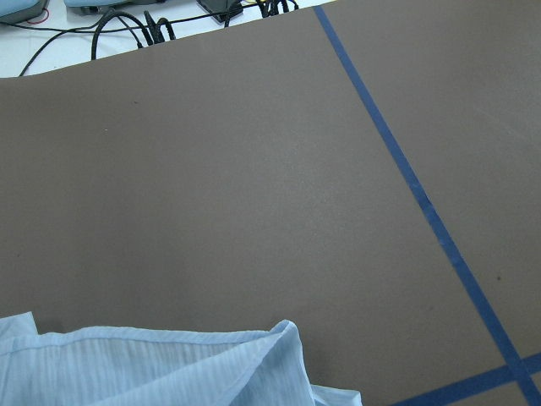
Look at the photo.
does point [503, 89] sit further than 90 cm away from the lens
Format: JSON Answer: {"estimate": false}
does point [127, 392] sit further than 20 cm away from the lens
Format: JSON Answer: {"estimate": true}
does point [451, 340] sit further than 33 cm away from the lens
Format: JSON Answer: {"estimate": false}
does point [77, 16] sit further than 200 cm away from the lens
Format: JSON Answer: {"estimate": false}
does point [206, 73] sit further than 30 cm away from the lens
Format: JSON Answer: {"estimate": true}
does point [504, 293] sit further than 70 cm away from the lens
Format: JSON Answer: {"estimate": false}
